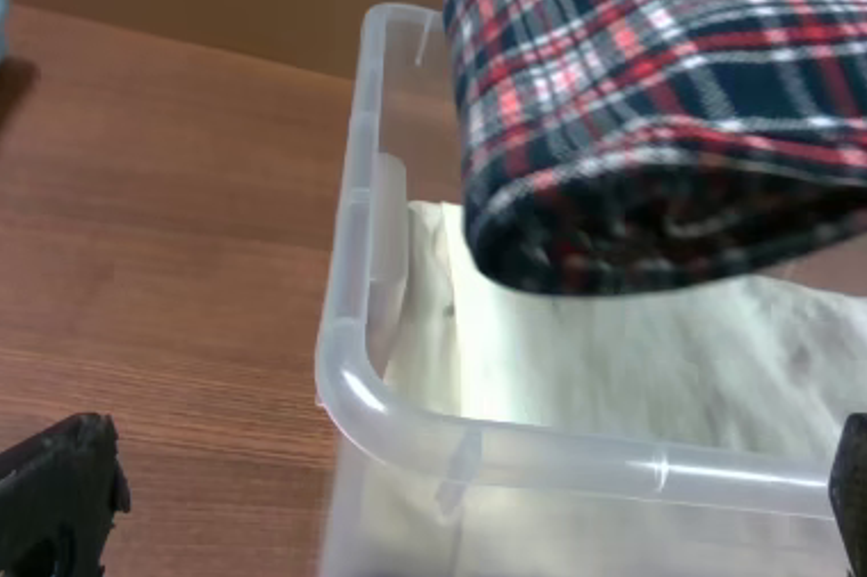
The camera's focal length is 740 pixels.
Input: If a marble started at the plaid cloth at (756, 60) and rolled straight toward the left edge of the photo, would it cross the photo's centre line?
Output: Yes
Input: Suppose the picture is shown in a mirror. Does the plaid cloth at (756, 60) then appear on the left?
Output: Yes
